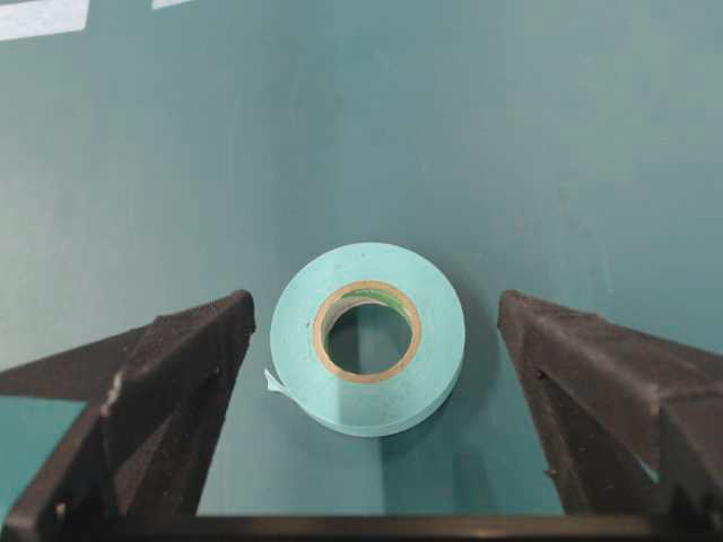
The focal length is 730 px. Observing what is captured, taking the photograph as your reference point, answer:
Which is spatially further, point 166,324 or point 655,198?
point 655,198

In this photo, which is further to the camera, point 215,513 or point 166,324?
point 215,513

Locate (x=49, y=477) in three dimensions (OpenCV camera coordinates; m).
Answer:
(-0.033, 0.021, 0.078)

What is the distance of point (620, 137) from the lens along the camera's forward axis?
9.02 inches

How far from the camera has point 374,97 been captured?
9.67 inches

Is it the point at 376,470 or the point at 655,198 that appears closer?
the point at 376,470

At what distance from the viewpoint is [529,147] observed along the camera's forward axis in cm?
23.1

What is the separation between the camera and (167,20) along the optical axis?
27.0 cm

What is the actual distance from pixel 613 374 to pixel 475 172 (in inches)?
5.47

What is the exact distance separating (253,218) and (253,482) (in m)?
0.08

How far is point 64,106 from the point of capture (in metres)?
0.26

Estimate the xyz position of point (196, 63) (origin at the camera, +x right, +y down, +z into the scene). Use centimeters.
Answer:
(-5.7, -7.7, 26.0)

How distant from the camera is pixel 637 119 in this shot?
23.1 cm

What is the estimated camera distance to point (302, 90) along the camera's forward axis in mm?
250

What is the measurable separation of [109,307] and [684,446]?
183 millimetres

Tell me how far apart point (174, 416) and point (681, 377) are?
0.268ft

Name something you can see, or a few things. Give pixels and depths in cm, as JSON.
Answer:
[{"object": "tape", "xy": [367, 352], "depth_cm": 21.0}]

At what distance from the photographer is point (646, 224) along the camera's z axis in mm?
217
